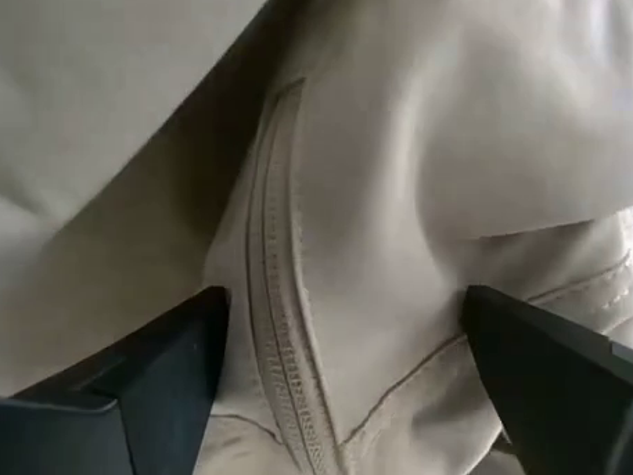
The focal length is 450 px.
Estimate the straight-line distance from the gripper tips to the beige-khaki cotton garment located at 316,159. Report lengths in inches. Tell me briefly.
Close to 1.5in.
